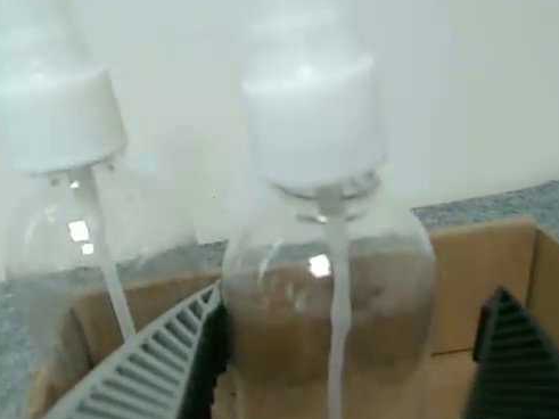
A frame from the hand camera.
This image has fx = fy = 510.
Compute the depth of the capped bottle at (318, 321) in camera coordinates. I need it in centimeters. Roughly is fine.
11 centimeters
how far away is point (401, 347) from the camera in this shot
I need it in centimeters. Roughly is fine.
11 centimeters
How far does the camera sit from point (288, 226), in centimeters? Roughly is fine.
11 centimeters
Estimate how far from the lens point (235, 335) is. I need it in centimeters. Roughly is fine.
12 centimeters
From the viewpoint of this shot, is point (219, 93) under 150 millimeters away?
no
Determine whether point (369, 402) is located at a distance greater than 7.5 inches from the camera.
no
